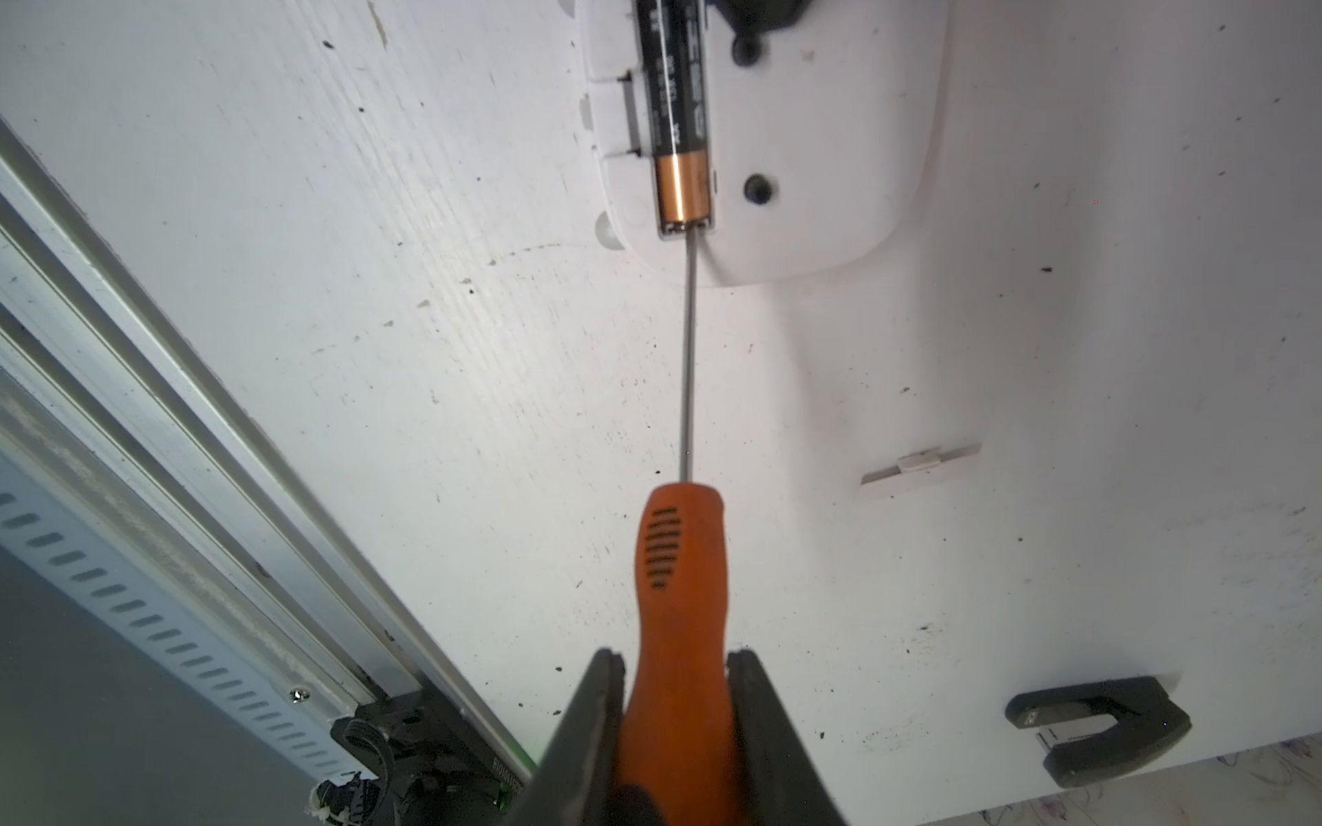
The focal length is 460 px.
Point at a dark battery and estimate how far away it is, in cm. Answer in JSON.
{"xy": [663, 49], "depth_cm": 12.1}
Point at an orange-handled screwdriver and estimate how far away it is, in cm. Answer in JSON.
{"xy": [677, 758], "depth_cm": 6.0}
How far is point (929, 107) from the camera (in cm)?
13.2
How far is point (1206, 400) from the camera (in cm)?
22.0
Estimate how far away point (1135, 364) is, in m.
0.207
